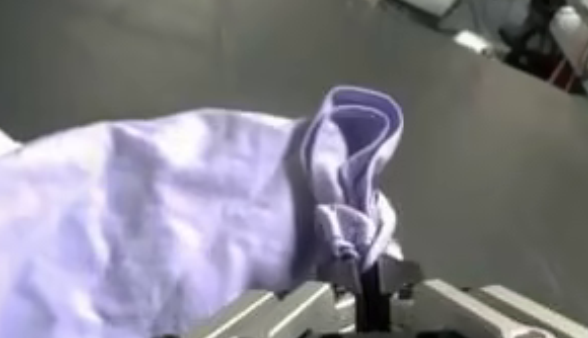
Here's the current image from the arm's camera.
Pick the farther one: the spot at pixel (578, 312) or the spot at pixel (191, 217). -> spot at pixel (578, 312)
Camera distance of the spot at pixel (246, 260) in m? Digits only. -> 0.272
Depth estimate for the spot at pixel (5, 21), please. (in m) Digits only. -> 0.364
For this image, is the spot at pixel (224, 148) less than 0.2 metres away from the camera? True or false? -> false
